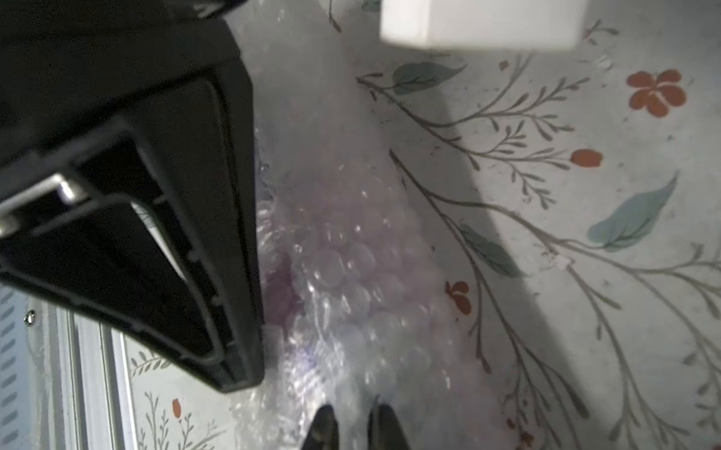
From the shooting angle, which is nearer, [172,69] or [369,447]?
[172,69]

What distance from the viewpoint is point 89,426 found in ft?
0.763

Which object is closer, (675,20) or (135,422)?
(675,20)

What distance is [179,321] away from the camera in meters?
0.109

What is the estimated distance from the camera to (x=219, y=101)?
0.299ft

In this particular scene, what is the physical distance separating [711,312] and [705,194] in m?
0.033

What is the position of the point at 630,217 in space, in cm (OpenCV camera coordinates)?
(8.8, -0.3, 13.3)

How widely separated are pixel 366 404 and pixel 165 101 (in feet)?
0.284

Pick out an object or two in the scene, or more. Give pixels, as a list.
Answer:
- wine bottle (341, 251)

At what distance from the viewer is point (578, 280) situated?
0.451 ft

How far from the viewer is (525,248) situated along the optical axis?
0.478 feet

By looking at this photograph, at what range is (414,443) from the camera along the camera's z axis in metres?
0.112

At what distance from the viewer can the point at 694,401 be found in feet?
0.397

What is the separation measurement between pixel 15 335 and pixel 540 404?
0.326 meters

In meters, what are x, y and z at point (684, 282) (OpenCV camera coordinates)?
(0.098, 0.016, 0.125)

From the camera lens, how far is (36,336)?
268mm

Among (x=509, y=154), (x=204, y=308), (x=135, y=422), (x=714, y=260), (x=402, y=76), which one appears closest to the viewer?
(x=204, y=308)

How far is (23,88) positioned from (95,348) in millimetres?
235
